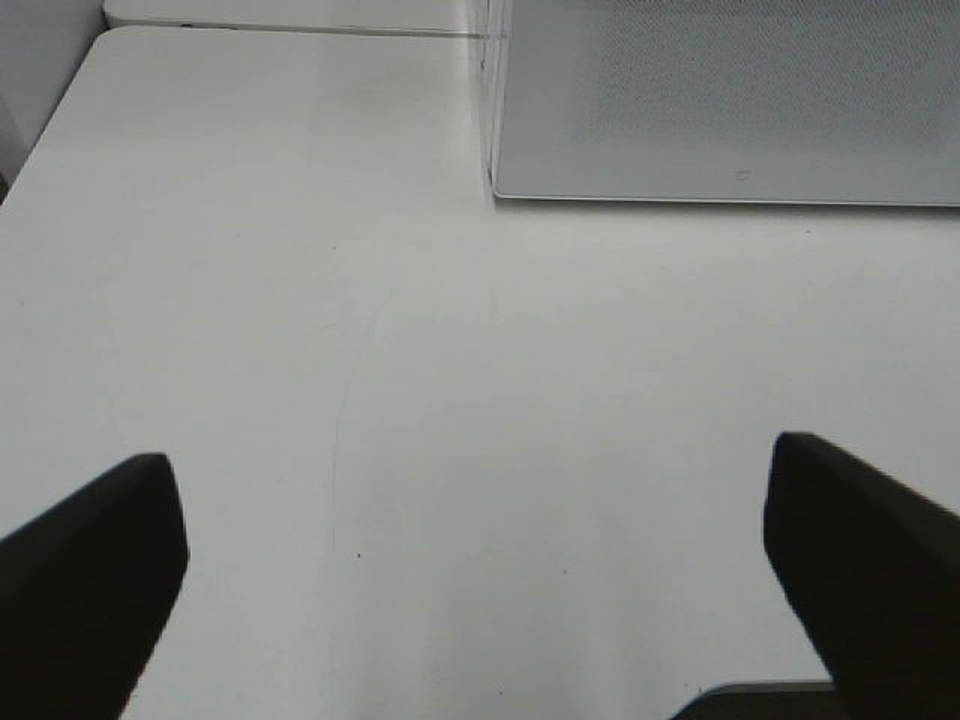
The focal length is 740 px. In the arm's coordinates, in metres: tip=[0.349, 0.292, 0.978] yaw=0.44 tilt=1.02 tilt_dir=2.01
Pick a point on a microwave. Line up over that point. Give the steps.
Microwave: pixel (695, 101)
Going straight down, the gripper lands: below the image
Offset right in the image ≈ 0.147 m
Offset up in the image ≈ 0.365 m
Image right, in the arm's axes = (cos(yaw), sin(yaw)) = (cos(0.44), sin(0.44)) = (0.905, 0.426)
Image up, in the arm's axes = (-sin(yaw), cos(yaw)) = (-0.426, 0.905)
Move = offset right × image right + offset up × image up = 0.147 × (0.905, 0.426) + 0.365 × (-0.426, 0.905) = (-0.022, 0.393) m
Goal = tip + move = (0.349, 0.292) + (-0.022, 0.393) = (0.327, 0.685) m
Distance to move = √((-0.022)² + 0.393²) = 0.394 m
Lined up before the move (within 0.02 m)? 0.394 ≥ 0.02, so no
